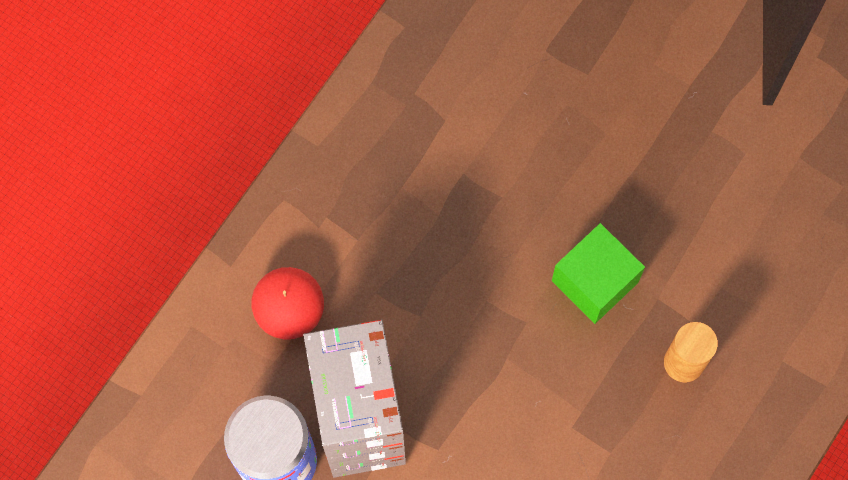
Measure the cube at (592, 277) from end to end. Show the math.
True span ≈ 6.6 cm
Edges: (571, 299), (623, 247)
Span in pixels = √((623 − 571)² + (299 − 247)²) = 74 px
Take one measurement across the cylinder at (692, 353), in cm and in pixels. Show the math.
True span ≈ 3.3 cm
Edges: (673, 340), (707, 363)
Span in pixels = √((707 − 673)² + (363 − 340)²) = 41 px
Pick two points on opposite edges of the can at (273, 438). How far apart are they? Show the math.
True span ≈ 6.8 cm
Edges: (224, 438), (311, 438)
Span in pixels = 311 − 224 = 87 px
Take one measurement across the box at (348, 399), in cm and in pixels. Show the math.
True span ≈ 6.1 cm
Edges: (316, 406), (395, 391)
Span in pixels = √((395 − 316)² + (406 − 391)²) = 80 px
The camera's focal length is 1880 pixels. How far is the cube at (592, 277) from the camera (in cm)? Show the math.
Depth = focal length × true span ÷ span in pixels = 1880 × 6.6 ÷ 74 = 167.7 cm
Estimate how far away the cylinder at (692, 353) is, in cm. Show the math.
Depth = focal length × true span ÷ span in pixels = 1880 × 3.3 ÷ 41 = 151.3 cm
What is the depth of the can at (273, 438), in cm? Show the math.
Depth = focal length × true span ÷ span in pixels = 1880 × 6.8 ÷ 87 = 146.9 cm
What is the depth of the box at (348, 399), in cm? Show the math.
Depth = focal length × true span ÷ span in pixels = 1880 × 6.1 ÷ 80 = 143.3 cm
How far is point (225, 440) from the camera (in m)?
1.470
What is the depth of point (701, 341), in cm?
153.4
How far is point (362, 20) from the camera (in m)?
2.707
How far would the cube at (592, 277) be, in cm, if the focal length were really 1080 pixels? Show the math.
Depth = focal length × true span ÷ span in pixels = 1080 × 6.6 ÷ 74 = 96.3 cm
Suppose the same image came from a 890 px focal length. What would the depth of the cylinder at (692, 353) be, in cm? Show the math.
Depth = focal length × true span ÷ span in pixels = 890 × 3.3 ÷ 41 = 71.6 cm
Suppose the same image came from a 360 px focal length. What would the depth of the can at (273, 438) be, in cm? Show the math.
Depth = focal length × true span ÷ span in pixels = 360 × 6.8 ÷ 87 = 28.1 cm
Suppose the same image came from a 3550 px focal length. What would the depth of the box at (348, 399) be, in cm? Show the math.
Depth = focal length × true span ÷ span in pixels = 3550 × 6.1 ÷ 80 = 270.7 cm
